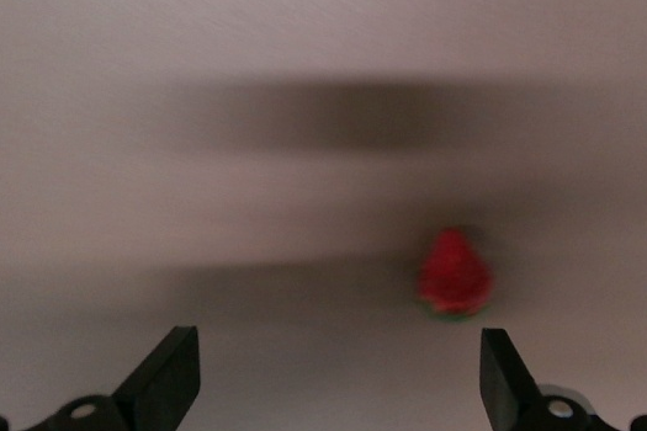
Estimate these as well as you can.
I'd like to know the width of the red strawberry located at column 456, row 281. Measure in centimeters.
Roughly 2.9 cm
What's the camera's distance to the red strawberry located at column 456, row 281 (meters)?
Roughly 0.191 m
